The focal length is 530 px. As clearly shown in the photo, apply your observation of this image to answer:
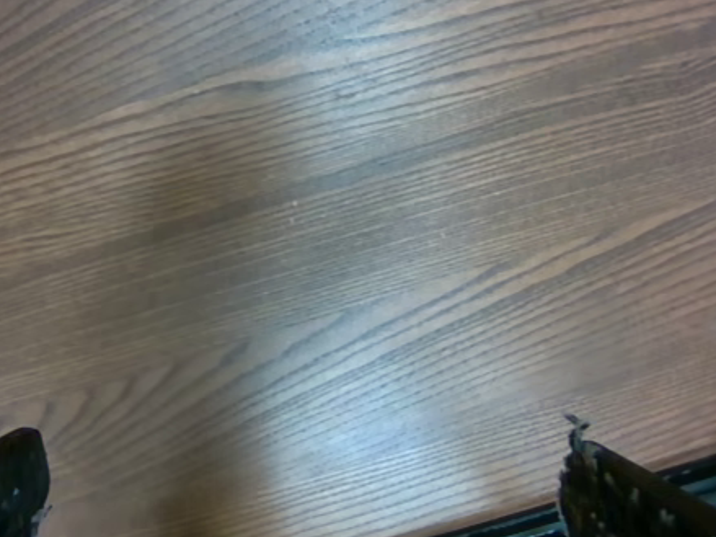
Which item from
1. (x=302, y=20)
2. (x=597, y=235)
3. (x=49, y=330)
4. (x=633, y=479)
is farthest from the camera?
(x=597, y=235)

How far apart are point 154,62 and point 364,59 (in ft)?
0.402

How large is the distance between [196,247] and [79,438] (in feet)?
0.542

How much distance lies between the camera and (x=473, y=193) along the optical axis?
1.137ft

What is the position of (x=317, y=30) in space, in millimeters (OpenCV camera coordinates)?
(-24, -138, 306)

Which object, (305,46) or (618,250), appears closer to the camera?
(305,46)

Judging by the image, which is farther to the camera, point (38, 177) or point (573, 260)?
point (573, 260)

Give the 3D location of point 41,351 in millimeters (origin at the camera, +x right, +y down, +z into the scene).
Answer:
(-211, 56, 335)

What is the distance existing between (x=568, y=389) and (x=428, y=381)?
10.5 cm

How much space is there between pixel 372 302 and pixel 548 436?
17.6 centimetres

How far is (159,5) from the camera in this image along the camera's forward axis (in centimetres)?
29.0

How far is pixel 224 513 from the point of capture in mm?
390

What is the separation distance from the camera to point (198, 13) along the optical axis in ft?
0.966

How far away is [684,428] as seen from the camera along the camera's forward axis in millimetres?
422

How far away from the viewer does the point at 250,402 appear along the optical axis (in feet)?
1.203

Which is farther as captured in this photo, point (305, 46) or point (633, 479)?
point (305, 46)

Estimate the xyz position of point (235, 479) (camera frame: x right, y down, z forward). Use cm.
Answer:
(-9.1, 15.5, 38.3)

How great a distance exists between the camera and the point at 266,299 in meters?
0.347

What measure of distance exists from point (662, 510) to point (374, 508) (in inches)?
14.43

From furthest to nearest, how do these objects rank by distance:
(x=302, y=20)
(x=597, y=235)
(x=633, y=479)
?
(x=597, y=235)
(x=302, y=20)
(x=633, y=479)

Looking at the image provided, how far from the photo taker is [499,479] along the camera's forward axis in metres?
0.414

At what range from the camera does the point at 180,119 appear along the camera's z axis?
1.012 ft

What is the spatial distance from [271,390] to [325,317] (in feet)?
0.216
